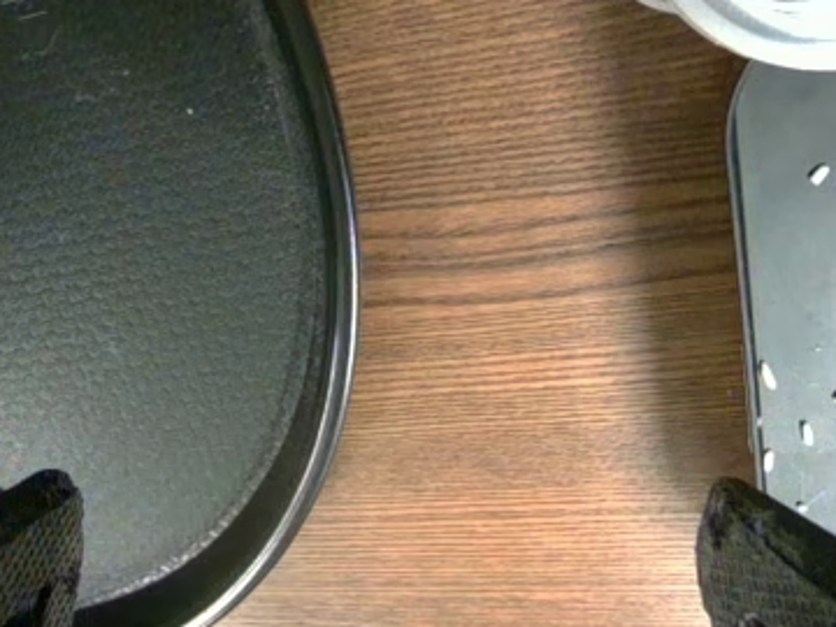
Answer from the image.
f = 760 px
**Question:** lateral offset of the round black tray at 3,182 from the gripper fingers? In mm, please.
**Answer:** 114 mm left

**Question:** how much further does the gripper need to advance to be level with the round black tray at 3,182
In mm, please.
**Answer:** About 136 mm

